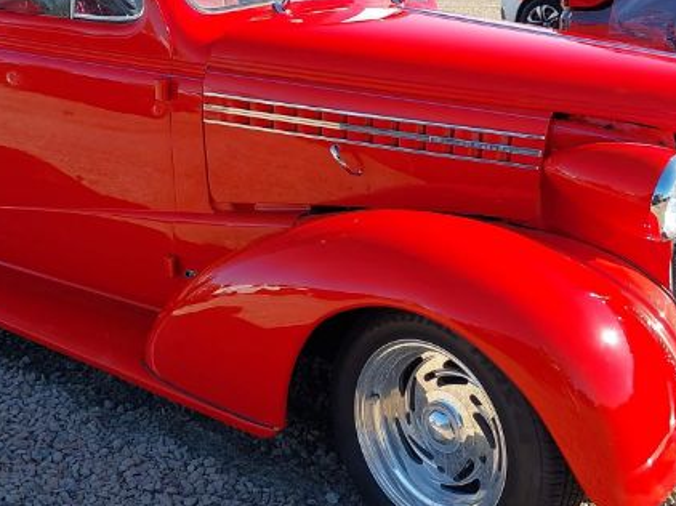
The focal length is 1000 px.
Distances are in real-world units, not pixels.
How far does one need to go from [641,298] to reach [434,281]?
21.0 inches

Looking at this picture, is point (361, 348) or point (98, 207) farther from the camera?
point (98, 207)

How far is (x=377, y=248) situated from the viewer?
262 cm

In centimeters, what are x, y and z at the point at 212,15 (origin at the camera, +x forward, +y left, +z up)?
(325, 41, 78)

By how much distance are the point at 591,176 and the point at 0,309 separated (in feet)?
7.26

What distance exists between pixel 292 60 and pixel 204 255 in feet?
2.39

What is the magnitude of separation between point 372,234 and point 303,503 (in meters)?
0.89

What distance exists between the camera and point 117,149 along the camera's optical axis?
134 inches

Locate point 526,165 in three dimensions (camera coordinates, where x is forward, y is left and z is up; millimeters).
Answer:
(2719, -509, 237)

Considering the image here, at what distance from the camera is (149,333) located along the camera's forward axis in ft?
10.6

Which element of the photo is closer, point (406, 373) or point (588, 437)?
point (588, 437)

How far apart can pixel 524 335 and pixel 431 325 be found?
10.6 inches

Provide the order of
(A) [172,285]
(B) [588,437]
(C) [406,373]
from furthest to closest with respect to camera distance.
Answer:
(A) [172,285] → (C) [406,373] → (B) [588,437]

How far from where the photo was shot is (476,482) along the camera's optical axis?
9.06 feet

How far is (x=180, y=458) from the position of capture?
3.25 m

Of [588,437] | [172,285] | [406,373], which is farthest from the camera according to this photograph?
[172,285]

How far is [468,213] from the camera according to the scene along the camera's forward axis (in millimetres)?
2838

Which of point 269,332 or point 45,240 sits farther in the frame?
point 45,240

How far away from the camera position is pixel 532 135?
2709 millimetres

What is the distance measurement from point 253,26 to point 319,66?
14.3 inches

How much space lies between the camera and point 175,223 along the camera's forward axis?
3344mm

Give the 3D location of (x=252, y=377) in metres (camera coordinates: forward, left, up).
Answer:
(2.91, 0.25, -0.36)

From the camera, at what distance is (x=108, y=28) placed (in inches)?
131
